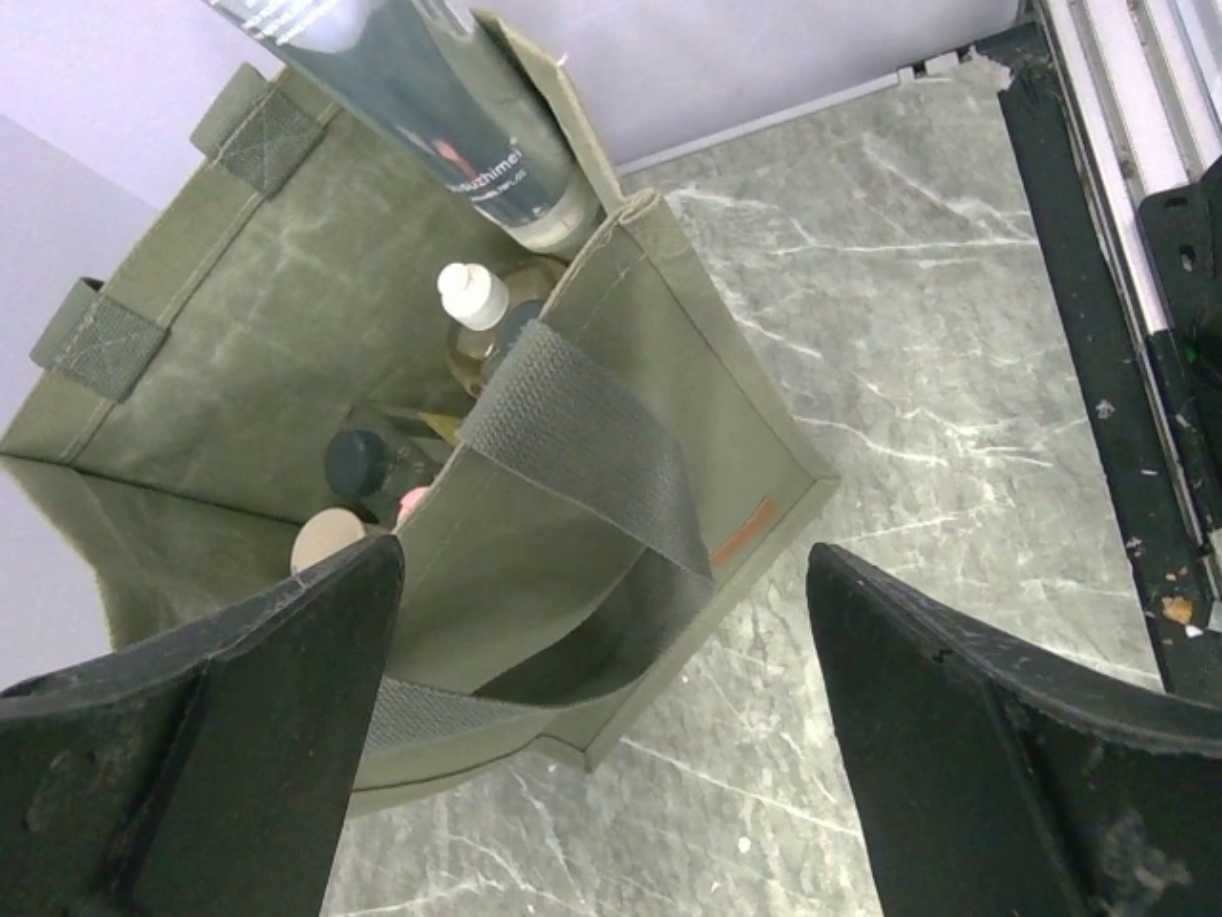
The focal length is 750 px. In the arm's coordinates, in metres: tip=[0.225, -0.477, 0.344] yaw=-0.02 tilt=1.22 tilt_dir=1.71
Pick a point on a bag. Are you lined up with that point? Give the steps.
Bag: at (631, 478)
Going straight down, the gripper lands at: (849, 658)
Gap right in the picture ~ -0.028 m
Gap up in the picture ~ 0.040 m
Picture right, in the arm's axes = (cos(yaw), sin(yaw)) = (cos(-0.02), sin(-0.02)) = (1.000, -0.020)
Picture up, in the arm's axes = (-sin(yaw), cos(yaw)) = (0.020, 1.000)
Move = gap right * picture right + gap up * picture up = -0.028 * (1.000, -0.020) + 0.040 * (0.020, 1.000) = (-0.027, 0.041) m
Goal = tip + move = (0.225, -0.477) + (-0.027, 0.041) = (0.198, -0.436) m
Length of the move = sqrt((-0.027)**2 + 0.041**2) = 0.049 m
Lined up (within 0.02 m)? 0.049 >= 0.02, so no
